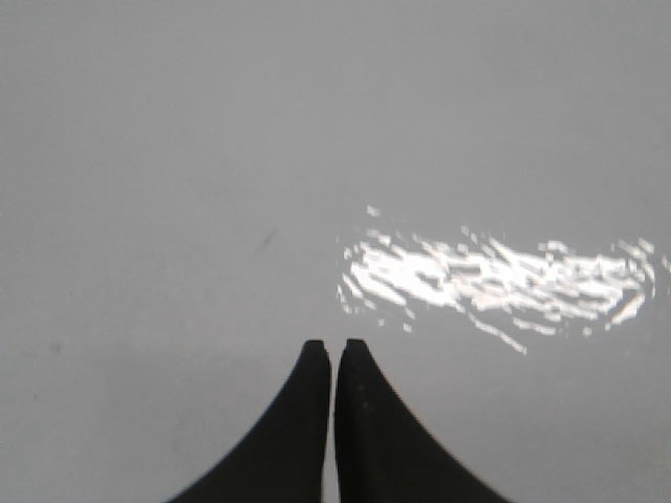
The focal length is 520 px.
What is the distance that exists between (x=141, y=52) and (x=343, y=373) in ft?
0.753

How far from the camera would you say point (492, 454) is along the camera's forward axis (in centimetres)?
18.7

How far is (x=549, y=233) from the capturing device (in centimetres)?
22.8

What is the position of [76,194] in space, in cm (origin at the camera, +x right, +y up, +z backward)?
(-11.6, 1.6, -23.2)

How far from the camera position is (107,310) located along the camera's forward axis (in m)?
0.209

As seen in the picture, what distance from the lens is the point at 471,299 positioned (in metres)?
0.214

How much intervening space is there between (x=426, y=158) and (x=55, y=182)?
0.169m

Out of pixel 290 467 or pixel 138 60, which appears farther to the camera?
pixel 138 60

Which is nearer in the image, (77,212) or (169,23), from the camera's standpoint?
(77,212)

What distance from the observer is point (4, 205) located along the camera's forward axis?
22.9 cm

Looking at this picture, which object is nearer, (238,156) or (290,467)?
(290,467)

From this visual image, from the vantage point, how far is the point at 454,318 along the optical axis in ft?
0.688

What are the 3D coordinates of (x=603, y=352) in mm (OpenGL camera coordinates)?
(104, -48, -204)

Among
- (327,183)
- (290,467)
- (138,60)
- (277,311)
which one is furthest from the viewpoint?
(138,60)

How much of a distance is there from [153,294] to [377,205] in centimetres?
10.3

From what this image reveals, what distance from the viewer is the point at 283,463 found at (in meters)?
0.068

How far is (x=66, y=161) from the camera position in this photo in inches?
9.40

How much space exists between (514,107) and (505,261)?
0.085 metres

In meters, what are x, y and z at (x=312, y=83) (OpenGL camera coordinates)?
(-0.012, 0.074, -0.262)

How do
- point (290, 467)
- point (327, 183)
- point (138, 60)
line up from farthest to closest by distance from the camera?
point (138, 60) → point (327, 183) → point (290, 467)

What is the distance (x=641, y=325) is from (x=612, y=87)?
0.415 feet

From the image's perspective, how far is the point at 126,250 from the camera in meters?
0.221
